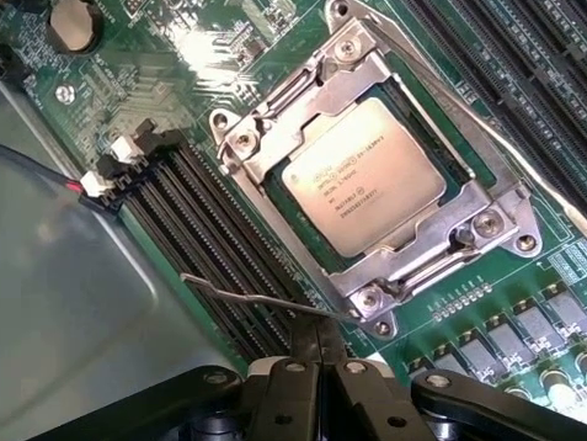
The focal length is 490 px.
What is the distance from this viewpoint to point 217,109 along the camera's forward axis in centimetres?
17.5

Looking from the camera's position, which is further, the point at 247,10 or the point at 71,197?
the point at 71,197

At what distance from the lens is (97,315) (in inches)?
6.59

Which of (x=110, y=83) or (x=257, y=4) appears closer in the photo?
(x=257, y=4)

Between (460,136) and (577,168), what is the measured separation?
0.112ft

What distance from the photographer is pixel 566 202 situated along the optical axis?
146mm

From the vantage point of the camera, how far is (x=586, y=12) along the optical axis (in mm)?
134

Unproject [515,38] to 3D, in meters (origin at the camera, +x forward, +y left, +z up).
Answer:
(0.140, -0.064, 0.053)

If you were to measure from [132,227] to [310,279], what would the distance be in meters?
0.077

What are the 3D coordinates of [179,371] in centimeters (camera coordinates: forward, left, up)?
(18.2, 4.3, -5.7)

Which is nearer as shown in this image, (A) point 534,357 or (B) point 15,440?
(B) point 15,440

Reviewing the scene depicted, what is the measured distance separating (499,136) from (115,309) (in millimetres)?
143

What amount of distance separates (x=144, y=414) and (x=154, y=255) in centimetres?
11.2

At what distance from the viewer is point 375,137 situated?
0.154m

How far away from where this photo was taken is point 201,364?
195 mm

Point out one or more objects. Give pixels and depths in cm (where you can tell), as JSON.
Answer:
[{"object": "thin wire lever", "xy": [254, 298]}, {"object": "coin battery", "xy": [74, 21], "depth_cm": 17.8}, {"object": "cpu", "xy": [366, 179], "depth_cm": 15.8}]

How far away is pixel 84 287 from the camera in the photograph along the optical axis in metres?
0.169

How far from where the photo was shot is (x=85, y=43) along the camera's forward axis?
0.588 ft
